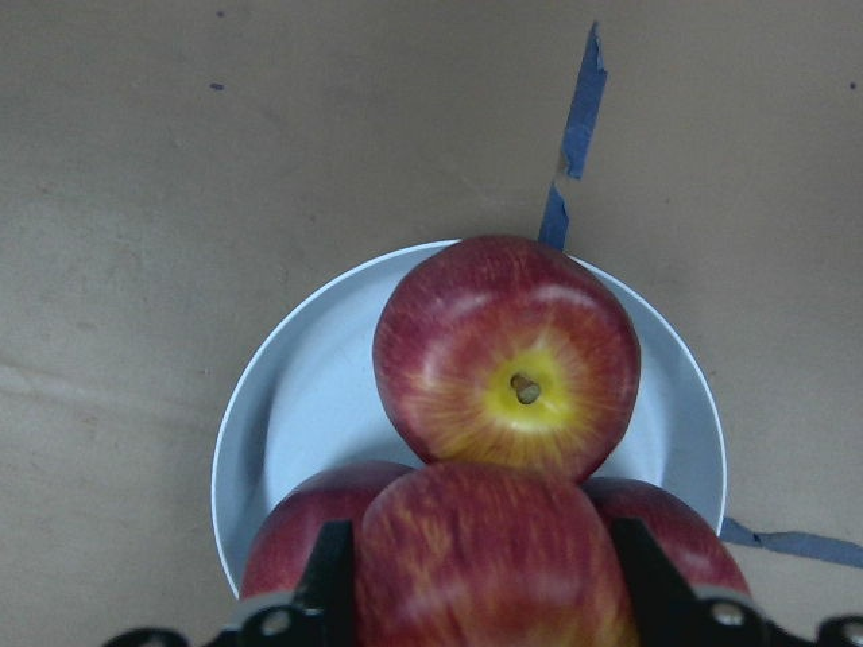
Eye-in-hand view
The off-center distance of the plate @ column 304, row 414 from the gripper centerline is 60 mm left.
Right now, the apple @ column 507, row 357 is 51 mm from the gripper tips.
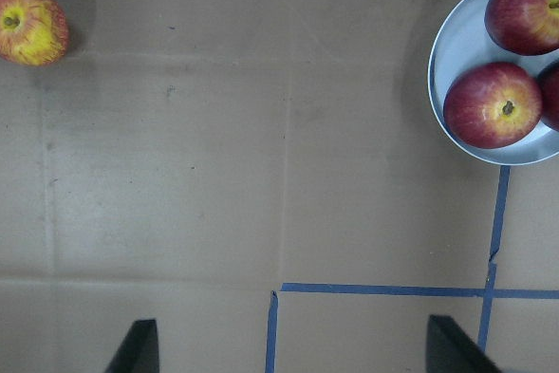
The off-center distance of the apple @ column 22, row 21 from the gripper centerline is 216 mm left.
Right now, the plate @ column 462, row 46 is 383 mm from the gripper tips.
